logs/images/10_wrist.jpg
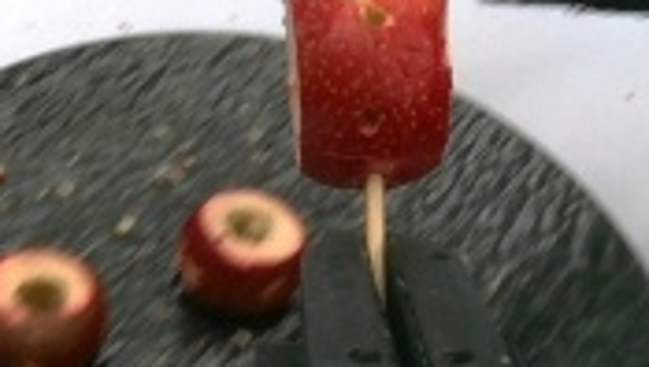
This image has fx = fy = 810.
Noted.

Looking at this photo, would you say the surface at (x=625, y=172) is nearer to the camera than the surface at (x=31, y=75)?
no
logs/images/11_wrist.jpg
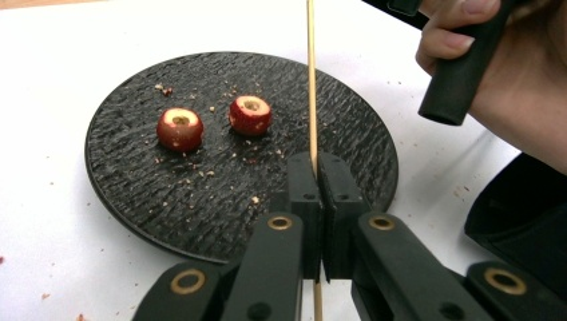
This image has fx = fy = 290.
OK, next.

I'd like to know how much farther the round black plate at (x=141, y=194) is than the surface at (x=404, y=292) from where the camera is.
10.9 cm
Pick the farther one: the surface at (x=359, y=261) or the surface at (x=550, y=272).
the surface at (x=550, y=272)
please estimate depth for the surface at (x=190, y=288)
5.5 cm
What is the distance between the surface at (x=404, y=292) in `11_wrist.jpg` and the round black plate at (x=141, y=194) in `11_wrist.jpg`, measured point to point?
14.7 cm
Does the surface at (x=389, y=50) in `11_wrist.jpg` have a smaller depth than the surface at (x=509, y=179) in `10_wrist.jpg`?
no
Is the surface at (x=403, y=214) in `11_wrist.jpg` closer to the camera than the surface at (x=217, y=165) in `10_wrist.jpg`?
yes
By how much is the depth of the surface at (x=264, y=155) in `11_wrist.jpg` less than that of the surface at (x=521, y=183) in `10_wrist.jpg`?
3.3 cm
